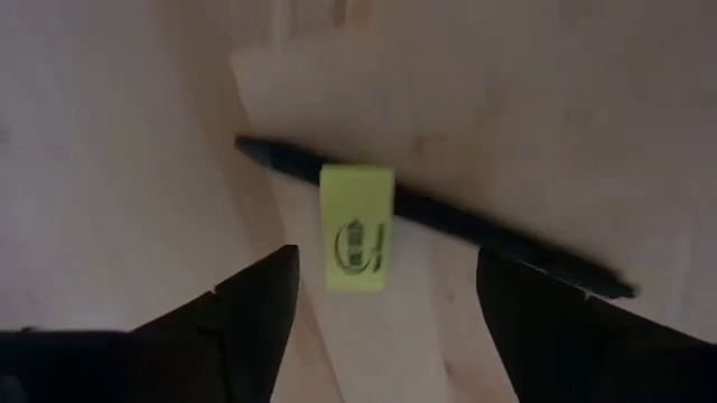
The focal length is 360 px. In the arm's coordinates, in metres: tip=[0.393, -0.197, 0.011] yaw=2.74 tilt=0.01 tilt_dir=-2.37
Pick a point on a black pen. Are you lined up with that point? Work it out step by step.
Black pen: pixel (449, 218)
Going straight down, the gripper lands at: (391, 249)
Error right in the image ≈ 0.021 m
Error up in the image ≈ 0.008 m
Image right, in the arm's axes = (cos(yaw), sin(yaw)) = (cos(2.74), sin(2.74)) = (-0.920, 0.391)
Image up, in the arm's axes = (-sin(yaw), cos(yaw)) = (-0.391, -0.920)
Move = error right × image right + error up × image up = 0.021 × (-0.920, 0.391) + 0.008 × (-0.391, -0.920) = (-0.022, 0.001) m
New position = tip + move = (0.393, -0.197) + (-0.022, 0.001) = (0.371, -0.196) m
Distance to move = √((-0.022)² + 0.001²) = 0.022 m
Lined up (within 0.02 m)? 0.022 ≥ 0.02, so no
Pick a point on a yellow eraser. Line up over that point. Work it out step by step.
Yellow eraser: pixel (357, 228)
Going straight down, the gripper lands at: (391, 249)
Error right in the image ≈ -0.011 m
Error up in the image ≈ 0.007 m
Image right, in the arm's axes = (cos(yaw), sin(yaw)) = (cos(2.74), sin(2.74)) = (-0.920, 0.391)
Image up, in the arm's axes = (-sin(yaw), cos(yaw)) = (-0.391, -0.920)
Move = error right × image right + error up × image up = -0.011 × (-0.920, 0.391) + 0.007 × (-0.391, -0.920) = (0.007, -0.011) m
New position = tip + move = (0.393, -0.197) + (0.007, -0.011) = (0.400, -0.208) m
Distance to move = √(0.007² + (-0.011)²) = 0.013 m
Already lined up (within 0.02 m)? 0.013 < 0.02, so yes
